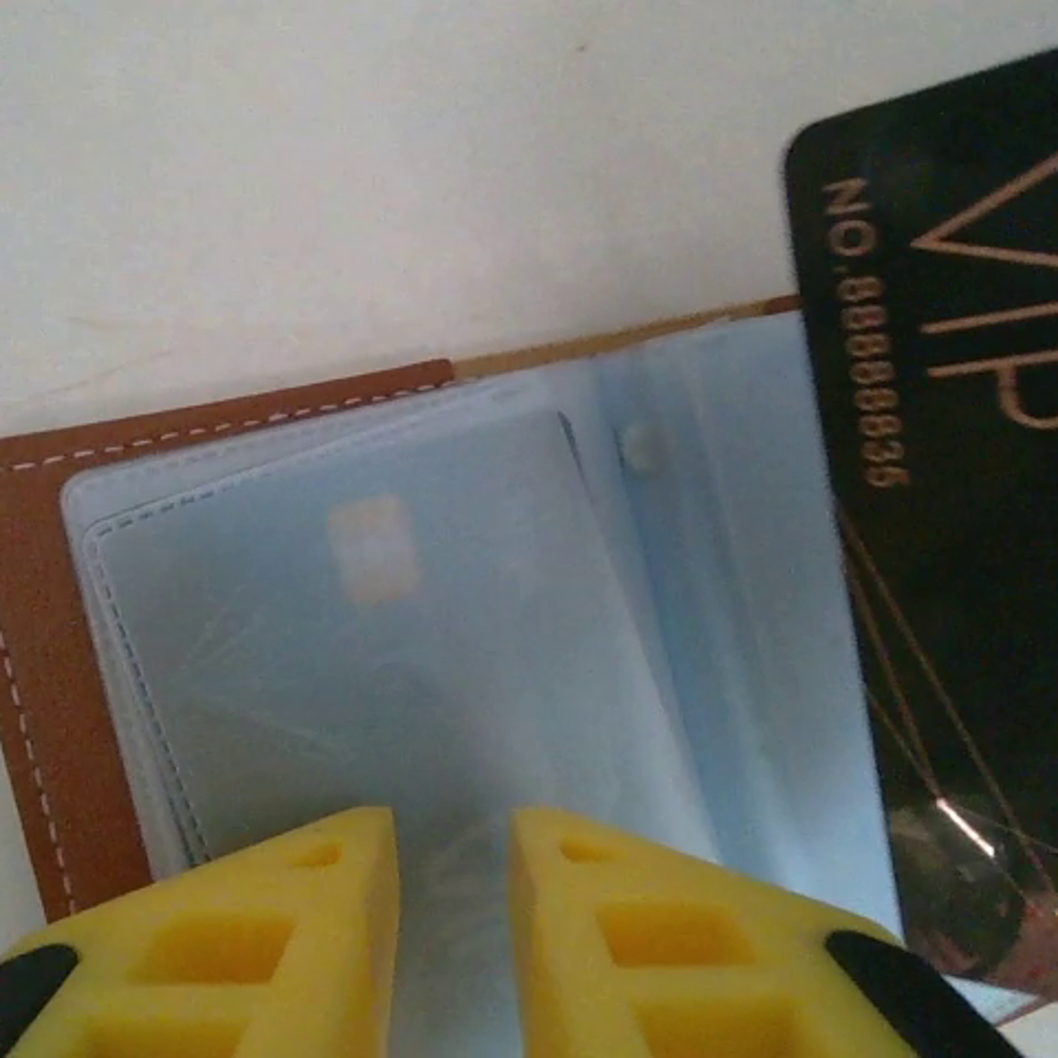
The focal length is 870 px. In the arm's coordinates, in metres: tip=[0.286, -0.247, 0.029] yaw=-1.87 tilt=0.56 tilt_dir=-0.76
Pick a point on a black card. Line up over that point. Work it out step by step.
Black card: pixel (988, 505)
Going straight down, the gripper lands at: (429, 826)
Offset right in the picture ≈ 0.034 m
Offset up in the picture ≈ 0.035 m
Picture right, in the arm's axes = (cos(yaw), sin(yaw)) = (cos(-1.87), sin(-1.87)) = (-0.295, -0.956)
Picture up, in the arm's axes = (-sin(yaw), cos(yaw)) = (0.956, -0.295)
Move = offset right × picture right + offset up × picture up = 0.034 × (-0.295, -0.956) + 0.035 × (0.956, -0.295) = (0.023, -0.043) m
New position = tip + move = (0.286, -0.247) + (0.023, -0.043) = (0.309, -0.290) m
Distance to move = √(0.023² + (-0.043)²) = 0.049 m
Lined up before moving (within 0.02 m)? 0.049 ≥ 0.02, so no
